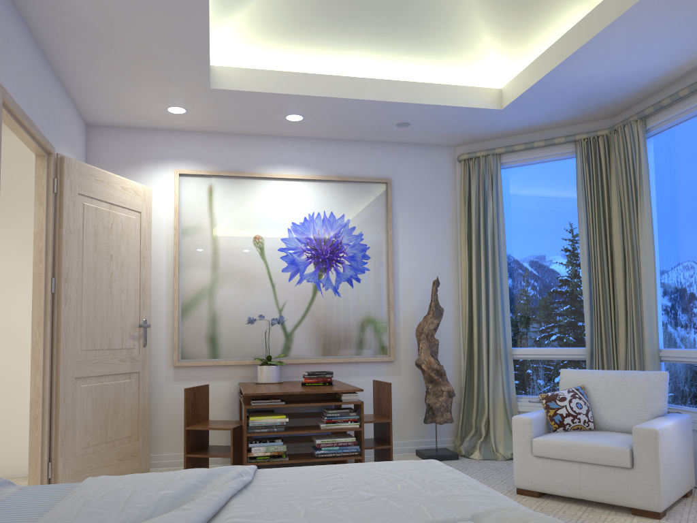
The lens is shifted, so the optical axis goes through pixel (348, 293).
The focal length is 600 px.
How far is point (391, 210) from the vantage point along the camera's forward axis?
484 cm

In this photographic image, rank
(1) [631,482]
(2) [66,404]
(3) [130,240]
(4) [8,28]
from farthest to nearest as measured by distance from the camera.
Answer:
(3) [130,240] > (2) [66,404] > (1) [631,482] > (4) [8,28]

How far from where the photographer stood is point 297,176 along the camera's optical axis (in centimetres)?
469

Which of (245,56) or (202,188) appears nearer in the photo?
(245,56)

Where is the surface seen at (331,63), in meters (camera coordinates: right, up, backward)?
(-0.11, 1.54, -4.03)

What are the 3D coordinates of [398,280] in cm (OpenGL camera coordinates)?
(40, 11, -484)

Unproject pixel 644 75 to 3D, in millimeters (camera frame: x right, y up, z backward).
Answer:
(1815, 1337, -3699)

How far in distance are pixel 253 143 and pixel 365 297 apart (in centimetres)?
148

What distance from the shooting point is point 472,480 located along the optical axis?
1.76 metres

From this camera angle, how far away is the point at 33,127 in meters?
3.11

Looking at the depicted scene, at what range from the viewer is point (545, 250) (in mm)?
4685

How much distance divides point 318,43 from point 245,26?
18.8 inches

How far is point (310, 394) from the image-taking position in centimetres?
392

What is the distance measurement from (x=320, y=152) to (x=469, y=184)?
1.23m

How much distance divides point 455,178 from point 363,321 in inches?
56.6

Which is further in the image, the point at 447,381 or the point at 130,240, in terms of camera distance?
the point at 447,381

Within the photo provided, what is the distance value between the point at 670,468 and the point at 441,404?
170 cm

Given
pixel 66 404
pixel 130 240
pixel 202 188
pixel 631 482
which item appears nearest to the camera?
pixel 631 482

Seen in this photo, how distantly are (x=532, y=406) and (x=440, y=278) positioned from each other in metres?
1.23

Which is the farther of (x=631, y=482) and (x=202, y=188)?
(x=202, y=188)

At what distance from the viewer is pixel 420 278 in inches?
192

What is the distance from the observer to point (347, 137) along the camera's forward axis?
4777mm

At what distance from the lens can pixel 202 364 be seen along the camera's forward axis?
444 cm
